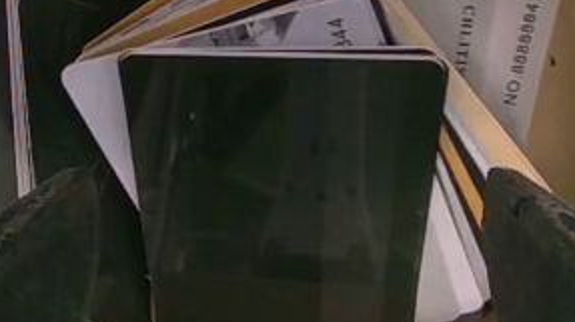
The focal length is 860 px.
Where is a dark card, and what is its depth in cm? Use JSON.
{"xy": [283, 135], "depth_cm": 15.2}
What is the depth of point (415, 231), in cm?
16.6
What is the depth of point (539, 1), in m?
0.178
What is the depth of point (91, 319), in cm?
17.7
